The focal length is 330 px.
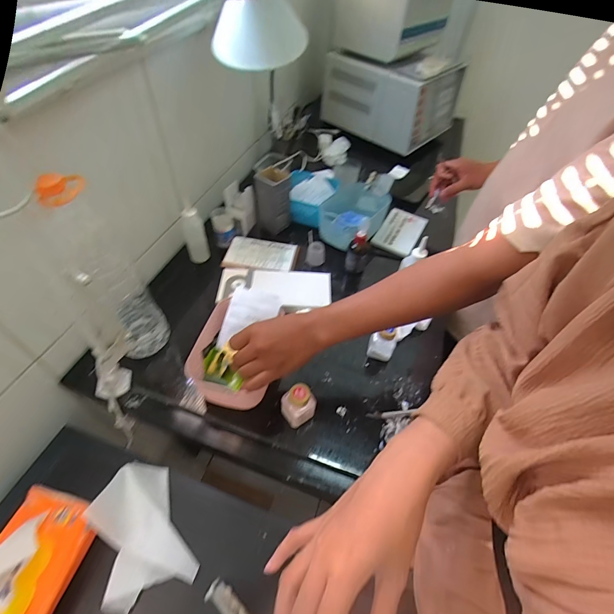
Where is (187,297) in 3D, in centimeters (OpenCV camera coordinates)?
(-31.9, -2.7, 89.3)

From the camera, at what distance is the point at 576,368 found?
8.67 inches

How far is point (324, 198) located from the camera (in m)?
0.90

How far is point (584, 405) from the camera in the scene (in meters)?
0.19

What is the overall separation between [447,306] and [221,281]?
0.46 meters

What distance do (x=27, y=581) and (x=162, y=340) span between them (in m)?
0.36

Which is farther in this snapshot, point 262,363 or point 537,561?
point 262,363

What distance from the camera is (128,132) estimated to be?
64.7cm

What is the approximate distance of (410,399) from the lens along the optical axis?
1.850 ft

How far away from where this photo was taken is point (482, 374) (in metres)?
0.32

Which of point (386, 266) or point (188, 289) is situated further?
point (188, 289)

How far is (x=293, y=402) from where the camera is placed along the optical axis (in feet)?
1.58

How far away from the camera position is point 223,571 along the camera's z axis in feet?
1.52

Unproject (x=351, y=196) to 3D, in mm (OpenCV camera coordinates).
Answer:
(114, -285, 861)

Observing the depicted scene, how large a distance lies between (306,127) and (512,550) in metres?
1.20

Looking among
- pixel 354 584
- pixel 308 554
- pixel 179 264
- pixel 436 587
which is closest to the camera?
pixel 354 584

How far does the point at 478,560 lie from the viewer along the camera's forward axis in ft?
1.01

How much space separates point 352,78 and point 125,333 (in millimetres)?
1375

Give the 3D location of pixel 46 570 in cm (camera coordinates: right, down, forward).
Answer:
(-31.7, 32.0, 40.6)

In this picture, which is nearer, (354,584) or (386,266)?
(354,584)

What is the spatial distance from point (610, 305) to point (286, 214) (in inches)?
28.42

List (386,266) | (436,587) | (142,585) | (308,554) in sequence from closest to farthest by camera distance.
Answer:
1. (308,554)
2. (436,587)
3. (142,585)
4. (386,266)

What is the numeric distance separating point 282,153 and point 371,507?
1052 millimetres
